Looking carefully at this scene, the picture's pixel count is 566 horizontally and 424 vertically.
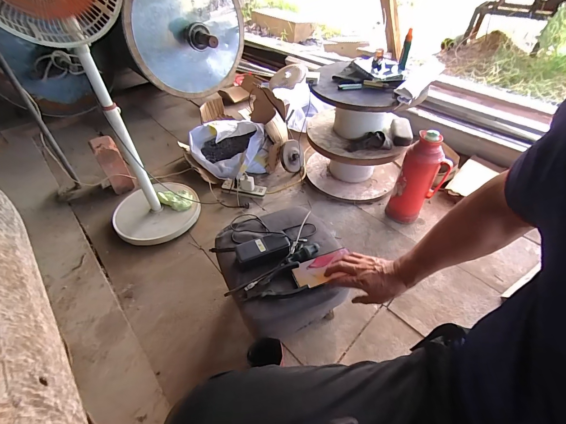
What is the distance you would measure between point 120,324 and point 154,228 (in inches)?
13.92

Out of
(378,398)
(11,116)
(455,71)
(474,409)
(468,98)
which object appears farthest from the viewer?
(455,71)

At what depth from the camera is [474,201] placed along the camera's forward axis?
41.6cm

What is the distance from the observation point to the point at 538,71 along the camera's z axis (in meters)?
1.90

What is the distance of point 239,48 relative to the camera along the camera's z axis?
1.72 m

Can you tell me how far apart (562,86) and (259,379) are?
8.525 feet

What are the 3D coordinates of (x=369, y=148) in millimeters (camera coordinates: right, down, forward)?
(315, -231, 1012)

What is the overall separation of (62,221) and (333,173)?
1.14 metres

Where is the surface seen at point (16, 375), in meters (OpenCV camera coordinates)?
(-0.297, 0.182, 0.311)

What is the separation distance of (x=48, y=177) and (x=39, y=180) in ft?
0.14

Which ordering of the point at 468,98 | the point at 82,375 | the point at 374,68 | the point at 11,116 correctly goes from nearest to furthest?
the point at 82,375
the point at 374,68
the point at 468,98
the point at 11,116

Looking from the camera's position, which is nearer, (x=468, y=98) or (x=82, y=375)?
(x=82, y=375)

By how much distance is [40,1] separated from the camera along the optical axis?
0.60 m

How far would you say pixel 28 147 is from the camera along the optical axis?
1.50 meters

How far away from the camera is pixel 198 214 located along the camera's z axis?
1.11 metres

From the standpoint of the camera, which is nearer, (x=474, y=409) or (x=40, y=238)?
(x=474, y=409)

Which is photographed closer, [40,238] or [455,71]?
[40,238]

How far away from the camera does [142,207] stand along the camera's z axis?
1.12m

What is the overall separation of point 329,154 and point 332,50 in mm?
1499

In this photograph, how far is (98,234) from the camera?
3.537 ft

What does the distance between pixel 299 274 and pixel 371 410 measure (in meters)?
0.37

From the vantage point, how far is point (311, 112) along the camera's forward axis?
5.198 ft

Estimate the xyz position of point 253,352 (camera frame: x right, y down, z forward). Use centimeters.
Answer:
(-6.7, 32.4, 64.2)
